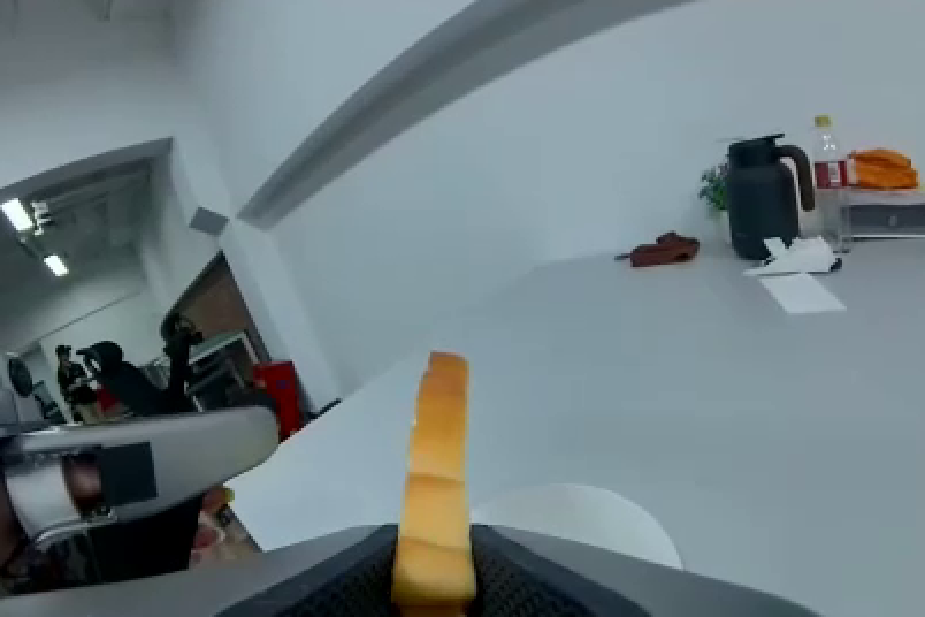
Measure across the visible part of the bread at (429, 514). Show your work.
Physical size ≈ 2.1 cm
Edge pixels: (401, 514), (468, 514)
Size in the image = 468 − 401 = 67 px
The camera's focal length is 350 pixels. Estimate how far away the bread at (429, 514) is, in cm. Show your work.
Distance from the camera = focal length × physical size / size in the image = 350 × 2.1 / 67 = 11.0 cm
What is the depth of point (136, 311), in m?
4.43
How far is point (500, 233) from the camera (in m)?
1.04
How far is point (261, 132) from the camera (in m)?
1.33
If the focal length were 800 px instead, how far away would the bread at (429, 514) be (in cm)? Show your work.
Distance from the camera = focal length × physical size / size in the image = 800 × 2.1 / 67 = 25.1 cm
